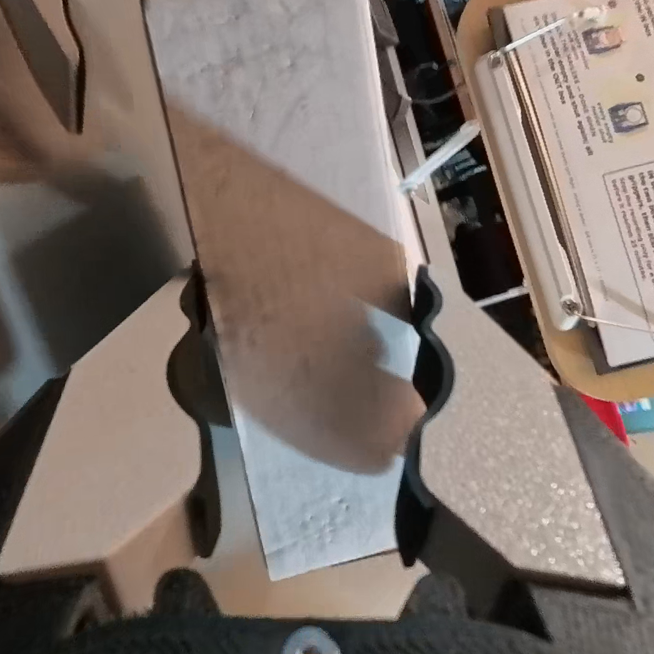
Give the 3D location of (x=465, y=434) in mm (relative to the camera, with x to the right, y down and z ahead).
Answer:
(22, 17, 81)

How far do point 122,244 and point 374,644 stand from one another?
17.8 cm

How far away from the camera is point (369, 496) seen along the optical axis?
0.14 m

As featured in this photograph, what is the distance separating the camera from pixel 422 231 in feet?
2.14

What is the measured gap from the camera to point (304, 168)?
0.12 meters

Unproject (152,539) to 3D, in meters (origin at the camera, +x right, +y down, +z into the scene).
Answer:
(-0.023, 0.028, 0.066)

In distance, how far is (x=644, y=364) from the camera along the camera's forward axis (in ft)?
1.21

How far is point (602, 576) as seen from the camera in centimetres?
6.3

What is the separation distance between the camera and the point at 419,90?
6.297 ft

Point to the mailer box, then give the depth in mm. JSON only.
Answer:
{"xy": [284, 206], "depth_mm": 121}

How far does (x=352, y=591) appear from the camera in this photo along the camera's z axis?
10.94 inches

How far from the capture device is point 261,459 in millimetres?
133
